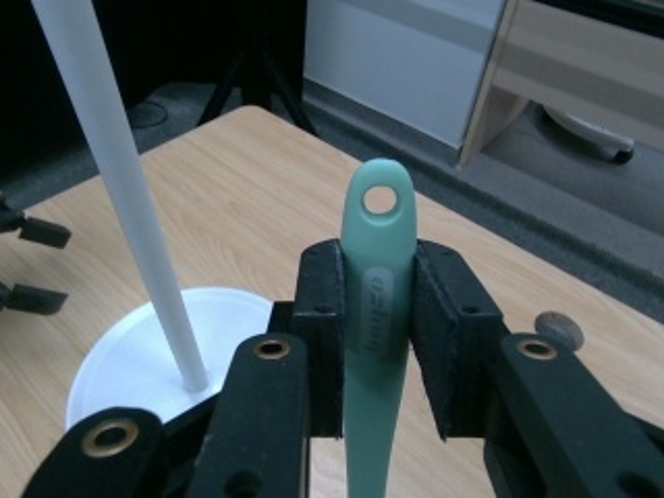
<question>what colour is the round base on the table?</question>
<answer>The round base is white.</answer>
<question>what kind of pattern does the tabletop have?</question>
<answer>It has a light wood grain pattern.</answer>
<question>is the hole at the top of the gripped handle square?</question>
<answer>No, it's rounded.</answer>
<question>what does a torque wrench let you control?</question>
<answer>How tightly a fastener is turned</answer>
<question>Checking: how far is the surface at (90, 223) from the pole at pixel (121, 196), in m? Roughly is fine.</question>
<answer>around 0.4 m</answer>
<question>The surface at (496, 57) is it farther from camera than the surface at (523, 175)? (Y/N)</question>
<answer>N</answer>
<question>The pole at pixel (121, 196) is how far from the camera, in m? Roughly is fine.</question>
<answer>around 0.2 m</answer>
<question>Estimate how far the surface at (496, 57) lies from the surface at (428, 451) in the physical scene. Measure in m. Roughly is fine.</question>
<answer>around 1.3 m</answer>
